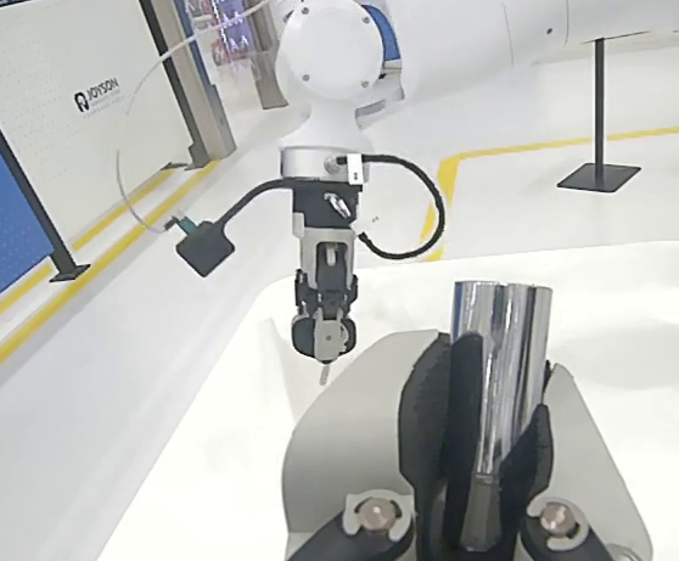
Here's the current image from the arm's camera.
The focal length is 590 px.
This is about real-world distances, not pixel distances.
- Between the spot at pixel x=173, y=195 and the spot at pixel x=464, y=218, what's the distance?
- Close to 1.9 metres.
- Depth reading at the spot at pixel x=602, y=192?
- Maybe 2.4 metres.
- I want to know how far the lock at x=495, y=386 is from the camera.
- Estimated at 0.1 metres.
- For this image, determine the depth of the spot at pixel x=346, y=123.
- I'd say 0.5 metres.
